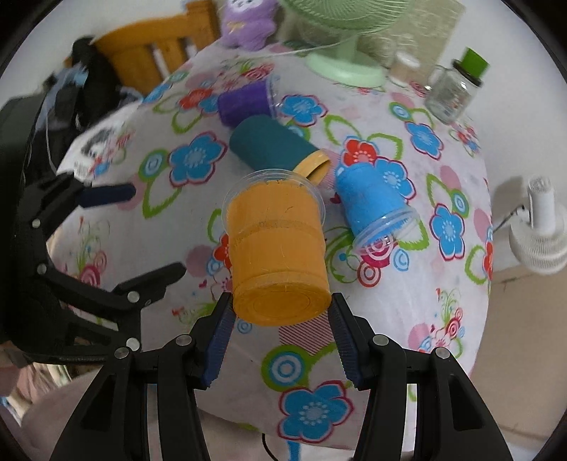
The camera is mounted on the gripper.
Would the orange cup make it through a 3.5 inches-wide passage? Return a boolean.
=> True
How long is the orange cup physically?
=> Around 4.0 inches
